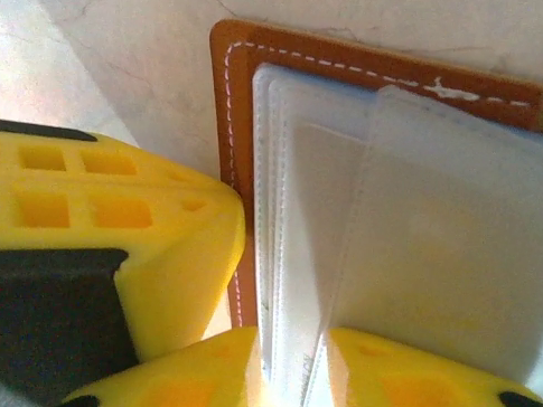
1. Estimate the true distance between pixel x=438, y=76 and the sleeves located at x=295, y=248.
Just about 0.050 m.
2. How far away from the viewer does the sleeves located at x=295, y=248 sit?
The camera is 0.098 m from the sleeves located at x=295, y=248.
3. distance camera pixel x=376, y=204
Around 0.079 m.
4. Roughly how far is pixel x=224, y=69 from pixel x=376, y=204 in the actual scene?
It comes to 0.040 m.
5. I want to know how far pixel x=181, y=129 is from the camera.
Depth: 0.108 m.
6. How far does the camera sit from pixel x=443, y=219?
Approximately 0.071 m.
